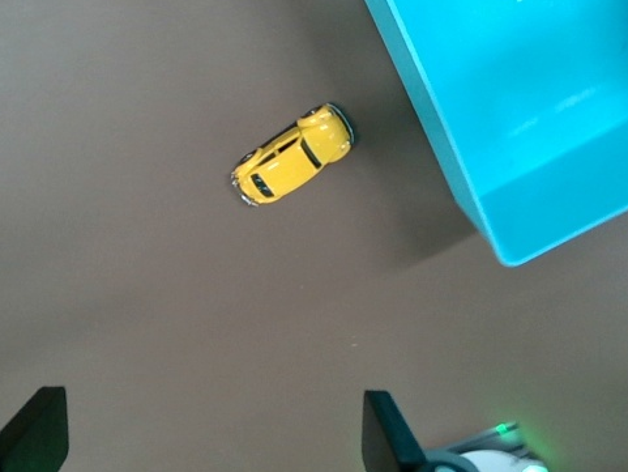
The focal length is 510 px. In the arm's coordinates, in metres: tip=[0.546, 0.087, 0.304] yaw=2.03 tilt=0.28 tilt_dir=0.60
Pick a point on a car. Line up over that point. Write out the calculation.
Car: pixel (272, 170)
Spot straight below the gripper: (224, 150)
Offset right in the image ≈ 0.041 m
Offset up in the image ≈ -0.009 m
Image right, in the arm's axes = (cos(yaw), sin(yaw)) = (cos(2.03), sin(2.03)) = (-0.443, 0.896)
Image up, in the arm's axes = (-sin(yaw), cos(yaw)) = (-0.896, -0.443)
Move = offset right × image right + offset up × image up = 0.041 × (-0.443, 0.896) + (-0.009) × (-0.896, -0.443) = (-0.010, 0.041) m
Target = tip + move = (0.546, 0.087) + (-0.010, 0.041) = (0.536, 0.128) m
Length of the move = √((-0.010)² + 0.041²) = 0.042 m
Lined up before moving (within 0.02 m)? 0.042 ≥ 0.02, so no
